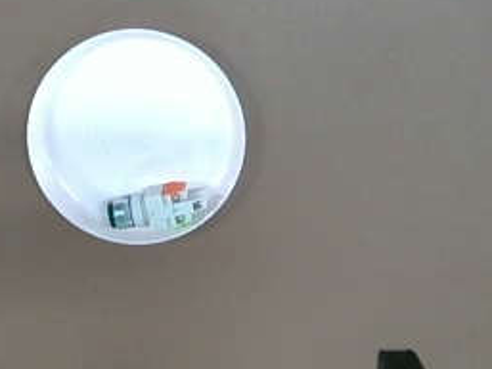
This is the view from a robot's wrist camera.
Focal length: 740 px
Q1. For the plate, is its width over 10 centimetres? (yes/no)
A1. yes

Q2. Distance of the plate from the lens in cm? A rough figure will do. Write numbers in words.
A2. sixty-four centimetres

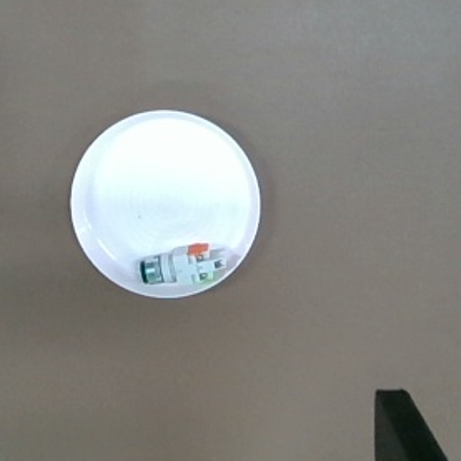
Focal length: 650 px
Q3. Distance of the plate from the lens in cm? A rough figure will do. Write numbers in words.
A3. sixty-four centimetres

